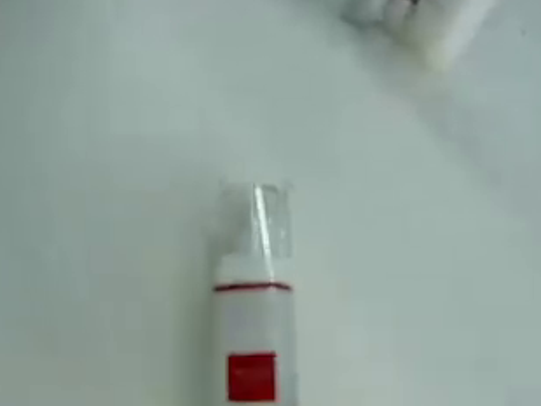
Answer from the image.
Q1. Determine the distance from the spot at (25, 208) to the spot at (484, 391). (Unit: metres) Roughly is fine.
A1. approximately 0.24m

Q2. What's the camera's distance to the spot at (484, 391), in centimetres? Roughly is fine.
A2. approximately 13cm

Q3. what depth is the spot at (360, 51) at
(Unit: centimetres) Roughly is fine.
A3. approximately 24cm

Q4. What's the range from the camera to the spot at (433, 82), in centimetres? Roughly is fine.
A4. approximately 23cm

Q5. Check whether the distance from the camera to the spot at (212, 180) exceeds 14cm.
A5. yes

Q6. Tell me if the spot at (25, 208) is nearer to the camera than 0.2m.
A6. yes

